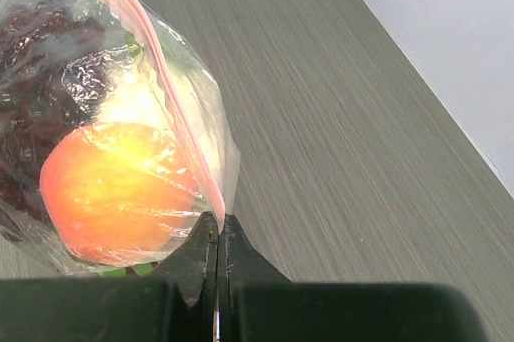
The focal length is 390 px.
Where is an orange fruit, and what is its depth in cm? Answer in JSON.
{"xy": [119, 188], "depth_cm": 17.3}
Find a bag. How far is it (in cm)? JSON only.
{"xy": [92, 148], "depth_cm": 17.7}
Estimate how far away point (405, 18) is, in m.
0.672
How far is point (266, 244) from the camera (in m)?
0.431
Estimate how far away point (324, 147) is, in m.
0.525
